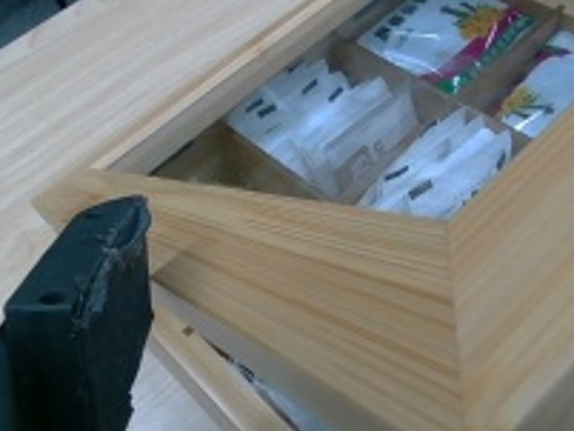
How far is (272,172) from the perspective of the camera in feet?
0.814

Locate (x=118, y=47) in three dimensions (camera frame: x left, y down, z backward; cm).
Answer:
(11.5, -11.5, -42.6)

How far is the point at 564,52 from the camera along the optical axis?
26.8cm

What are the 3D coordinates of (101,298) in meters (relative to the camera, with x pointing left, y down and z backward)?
(0.025, 0.011, -0.082)

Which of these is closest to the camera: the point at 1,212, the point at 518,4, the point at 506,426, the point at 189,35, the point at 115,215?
the point at 506,426

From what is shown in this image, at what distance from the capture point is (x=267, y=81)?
0.275m

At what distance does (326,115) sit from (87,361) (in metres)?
0.206

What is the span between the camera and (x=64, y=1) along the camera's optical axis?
156.3cm

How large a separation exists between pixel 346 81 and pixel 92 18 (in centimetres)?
25.3

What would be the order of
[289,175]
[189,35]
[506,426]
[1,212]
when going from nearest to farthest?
1. [506,426]
2. [289,175]
3. [1,212]
4. [189,35]

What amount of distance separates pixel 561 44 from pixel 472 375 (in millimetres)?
240

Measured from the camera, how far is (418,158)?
23.1cm

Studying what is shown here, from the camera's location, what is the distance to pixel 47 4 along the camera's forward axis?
1675 mm

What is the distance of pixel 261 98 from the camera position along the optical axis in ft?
0.897

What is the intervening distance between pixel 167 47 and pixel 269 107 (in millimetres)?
174

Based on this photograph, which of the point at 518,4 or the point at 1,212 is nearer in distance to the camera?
the point at 518,4

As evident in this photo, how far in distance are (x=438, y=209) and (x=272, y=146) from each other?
0.079 metres

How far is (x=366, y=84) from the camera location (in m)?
0.273

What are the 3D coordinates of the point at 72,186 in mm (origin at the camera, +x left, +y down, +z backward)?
(82, -11, -233)

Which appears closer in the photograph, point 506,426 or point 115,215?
point 506,426

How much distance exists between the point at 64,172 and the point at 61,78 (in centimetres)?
8.7

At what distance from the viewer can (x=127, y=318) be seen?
0.300 ft

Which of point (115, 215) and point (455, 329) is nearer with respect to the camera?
point (455, 329)
